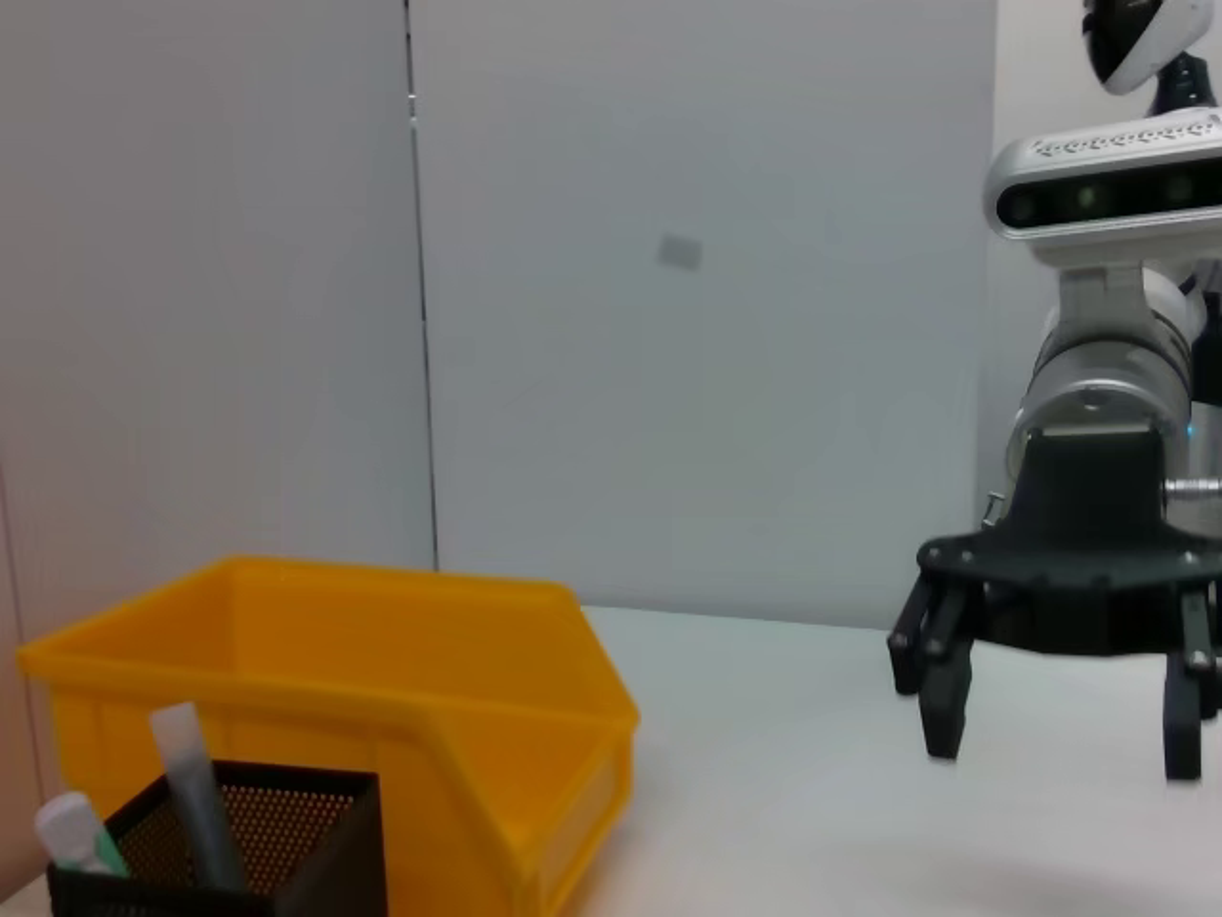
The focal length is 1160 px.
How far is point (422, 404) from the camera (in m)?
0.884
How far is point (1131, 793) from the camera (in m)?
0.590
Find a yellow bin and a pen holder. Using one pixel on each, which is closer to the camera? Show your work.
Yellow bin: pixel (478, 692), depth ≈ 55.0 cm
Pen holder: pixel (298, 820), depth ≈ 38.8 cm
Compare the depths: 38.8 < 55.0
Closer: pen holder
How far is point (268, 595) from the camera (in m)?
0.578
